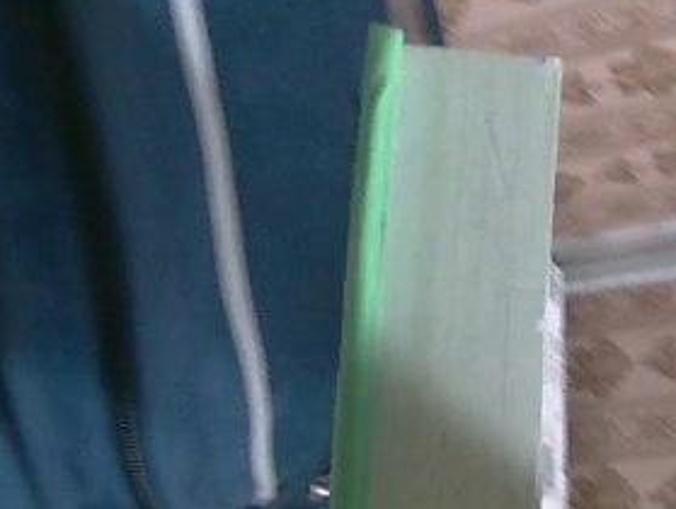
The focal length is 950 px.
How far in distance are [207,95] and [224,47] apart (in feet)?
0.072

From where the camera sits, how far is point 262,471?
13.29 inches

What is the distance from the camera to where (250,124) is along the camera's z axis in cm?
34.2

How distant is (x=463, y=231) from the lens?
2.50 inches

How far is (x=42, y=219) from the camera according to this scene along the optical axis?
0.851 feet

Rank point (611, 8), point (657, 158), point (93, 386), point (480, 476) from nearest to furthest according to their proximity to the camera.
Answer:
point (480, 476) < point (93, 386) < point (611, 8) < point (657, 158)

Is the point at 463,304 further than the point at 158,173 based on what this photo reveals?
No

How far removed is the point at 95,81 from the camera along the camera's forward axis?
0.879ft

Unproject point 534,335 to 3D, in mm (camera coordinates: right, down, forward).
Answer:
(13, 5, 62)

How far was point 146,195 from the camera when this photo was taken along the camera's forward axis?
11.18 inches

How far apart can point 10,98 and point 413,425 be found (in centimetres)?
22.0

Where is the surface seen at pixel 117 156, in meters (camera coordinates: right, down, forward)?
(-0.062, -0.027, 0.273)

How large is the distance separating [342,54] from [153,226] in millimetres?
153

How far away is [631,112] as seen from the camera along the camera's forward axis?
2.602 ft

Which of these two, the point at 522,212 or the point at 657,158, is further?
the point at 657,158

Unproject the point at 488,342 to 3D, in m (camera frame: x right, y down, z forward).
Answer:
(0.010, 0.006, 0.062)

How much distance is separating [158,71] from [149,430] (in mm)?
109

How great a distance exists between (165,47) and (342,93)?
117 mm

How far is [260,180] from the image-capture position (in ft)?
1.140

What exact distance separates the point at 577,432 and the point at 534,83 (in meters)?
0.952

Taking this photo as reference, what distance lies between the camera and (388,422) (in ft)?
0.201

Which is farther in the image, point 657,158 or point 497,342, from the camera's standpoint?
point 657,158

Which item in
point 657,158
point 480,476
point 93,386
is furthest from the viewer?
point 657,158
